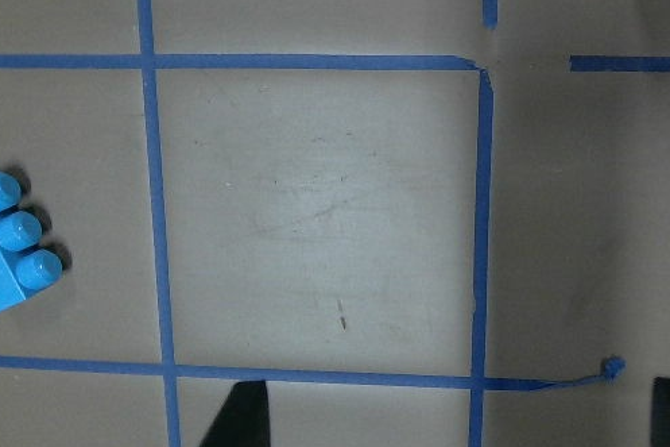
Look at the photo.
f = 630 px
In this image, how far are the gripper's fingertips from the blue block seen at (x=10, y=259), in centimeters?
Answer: 42 cm.
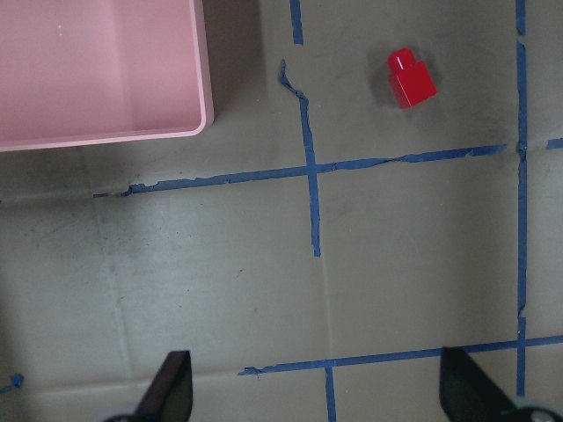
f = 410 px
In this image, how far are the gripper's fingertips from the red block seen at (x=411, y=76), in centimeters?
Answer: 34 cm.
